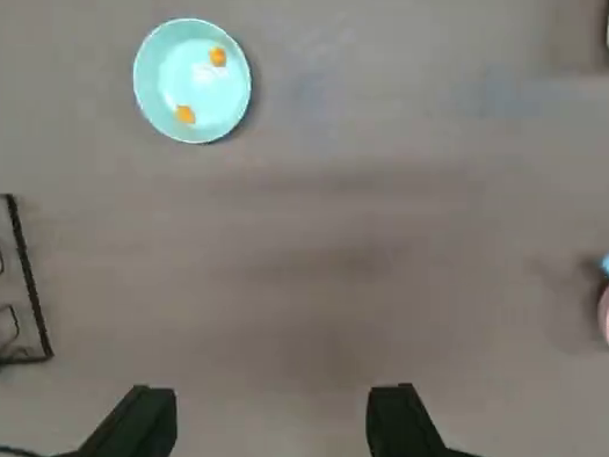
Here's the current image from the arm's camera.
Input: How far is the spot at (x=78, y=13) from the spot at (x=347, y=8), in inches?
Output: Straight line: 11.3 in.
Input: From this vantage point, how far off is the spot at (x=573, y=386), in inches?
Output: Roughly 23.3 in.
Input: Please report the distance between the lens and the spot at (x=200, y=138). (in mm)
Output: The spot at (x=200, y=138) sits about 486 mm away.
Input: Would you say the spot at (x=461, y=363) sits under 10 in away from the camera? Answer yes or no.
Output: No.
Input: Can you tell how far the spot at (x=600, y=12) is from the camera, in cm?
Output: Close to 47.7 cm.
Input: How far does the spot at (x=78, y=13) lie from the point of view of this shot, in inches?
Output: I'd say 19.2 in.
